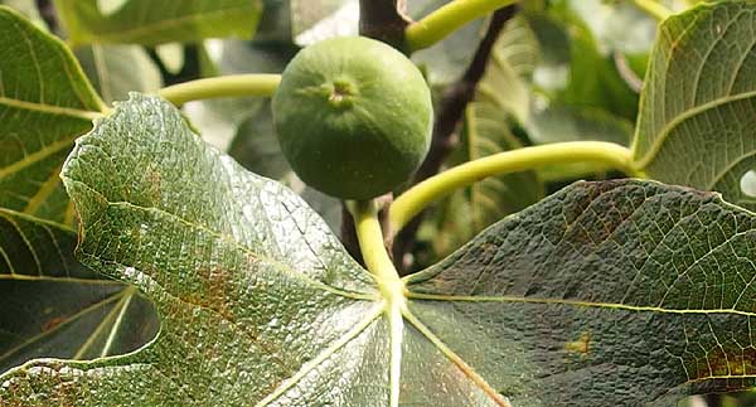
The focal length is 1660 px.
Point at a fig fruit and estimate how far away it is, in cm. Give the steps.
Position in the image: (353, 117)
Opposite edges: (309, 47), (396, 187)
Apparent size = √((396 − 309)² + (187 − 47)²) = 165 px
True size ≈ 4.2 cm
Distance from the camera = focal length × true size ÷ apparent size = 1660 × 4.2 ÷ 165 = 42.3 cm
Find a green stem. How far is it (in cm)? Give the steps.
Position in the image: (504, 166)
Opposite edges: (393, 202), (628, 149)
Apparent size = √((628 − 393)² + (202 − 149)²) = 241 px
True size ≈ 6.8 cm
Distance from the camera = focal length × true size ÷ apparent size = 1660 × 6.8 ÷ 241 = 46.8 cm
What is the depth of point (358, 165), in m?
0.42
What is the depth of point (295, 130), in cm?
42.7
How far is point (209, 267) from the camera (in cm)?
39.2
